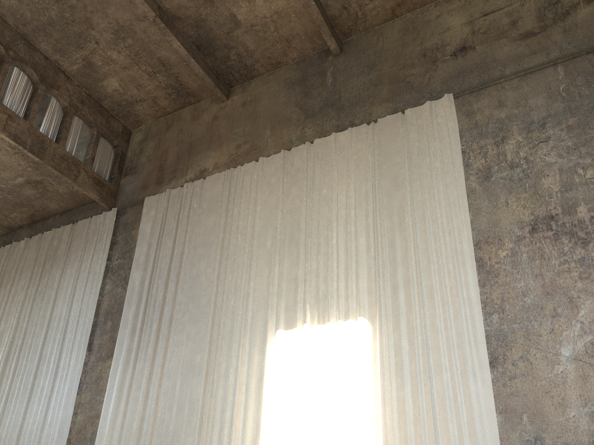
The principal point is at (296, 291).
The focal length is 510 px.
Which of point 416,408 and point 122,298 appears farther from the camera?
point 122,298

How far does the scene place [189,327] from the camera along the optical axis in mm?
10344

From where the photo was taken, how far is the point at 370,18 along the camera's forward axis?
11.3 metres

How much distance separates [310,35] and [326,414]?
870 centimetres

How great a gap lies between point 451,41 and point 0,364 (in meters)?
13.0

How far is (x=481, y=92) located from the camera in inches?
371

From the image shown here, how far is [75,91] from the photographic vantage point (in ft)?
43.3

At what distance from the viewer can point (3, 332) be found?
13571mm

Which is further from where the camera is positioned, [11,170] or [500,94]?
[11,170]

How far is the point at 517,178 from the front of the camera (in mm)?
8398

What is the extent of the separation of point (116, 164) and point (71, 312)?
4400 millimetres

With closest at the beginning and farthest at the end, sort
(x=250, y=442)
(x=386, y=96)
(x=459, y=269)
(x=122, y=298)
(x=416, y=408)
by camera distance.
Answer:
(x=416, y=408), (x=459, y=269), (x=250, y=442), (x=386, y=96), (x=122, y=298)

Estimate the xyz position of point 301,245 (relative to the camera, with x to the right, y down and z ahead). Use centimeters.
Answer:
(9, -89, 981)

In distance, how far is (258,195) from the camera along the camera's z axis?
36.0ft

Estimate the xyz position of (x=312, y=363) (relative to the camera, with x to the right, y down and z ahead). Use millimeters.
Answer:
(273, 1226, 8715)

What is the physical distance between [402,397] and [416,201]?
3491 mm

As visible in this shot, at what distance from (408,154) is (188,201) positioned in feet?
17.3

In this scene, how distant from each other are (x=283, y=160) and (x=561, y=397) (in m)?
7.07

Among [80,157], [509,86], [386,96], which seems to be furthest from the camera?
[80,157]

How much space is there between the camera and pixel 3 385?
41.7 feet

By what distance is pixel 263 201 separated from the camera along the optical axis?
35.4ft

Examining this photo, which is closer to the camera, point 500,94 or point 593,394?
point 593,394

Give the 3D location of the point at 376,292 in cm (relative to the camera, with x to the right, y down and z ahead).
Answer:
(134, 3, 863)
